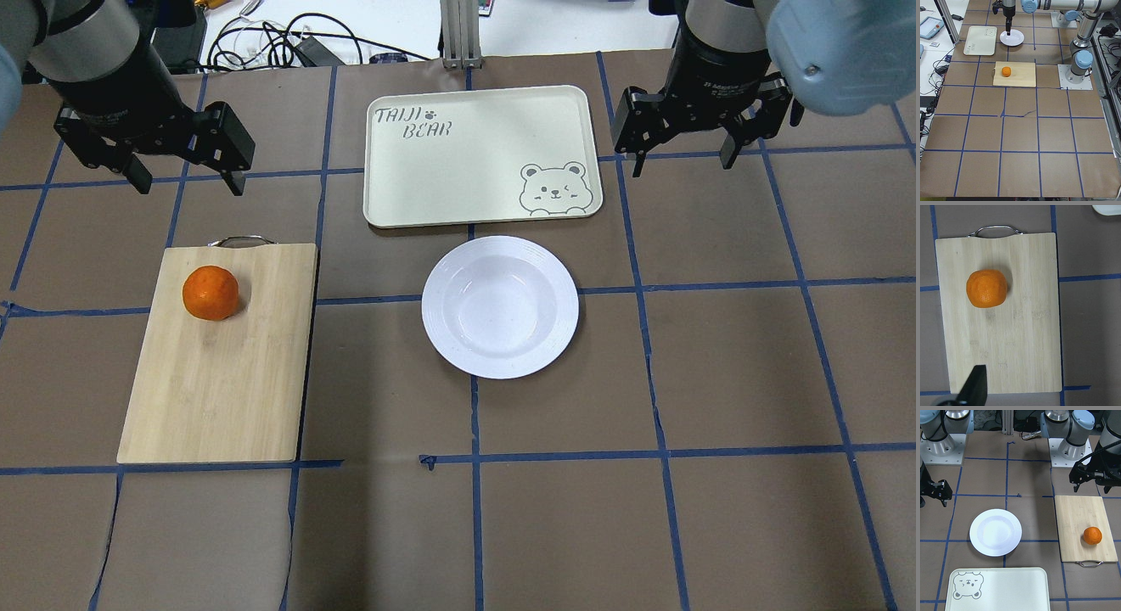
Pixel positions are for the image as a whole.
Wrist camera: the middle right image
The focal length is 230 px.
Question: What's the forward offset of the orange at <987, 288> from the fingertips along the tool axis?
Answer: 23.7 cm

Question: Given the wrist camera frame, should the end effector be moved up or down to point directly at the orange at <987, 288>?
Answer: up

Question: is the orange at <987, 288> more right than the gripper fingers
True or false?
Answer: false

